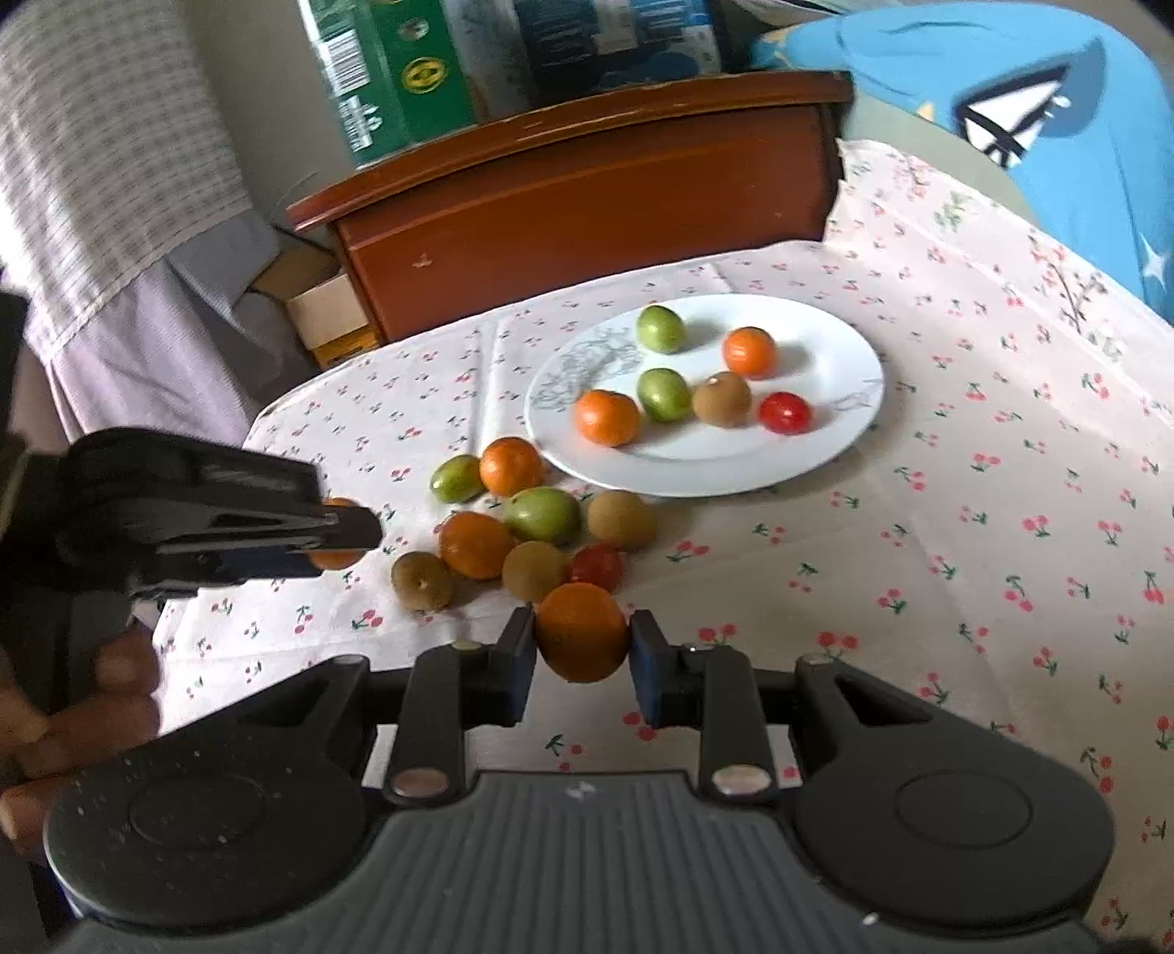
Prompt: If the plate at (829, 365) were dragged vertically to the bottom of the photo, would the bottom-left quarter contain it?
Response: No.

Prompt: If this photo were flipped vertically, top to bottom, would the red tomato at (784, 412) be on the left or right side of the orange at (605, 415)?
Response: Right.

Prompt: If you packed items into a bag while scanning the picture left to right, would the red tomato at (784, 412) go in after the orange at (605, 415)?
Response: Yes.

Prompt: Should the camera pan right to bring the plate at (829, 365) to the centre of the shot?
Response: Yes.

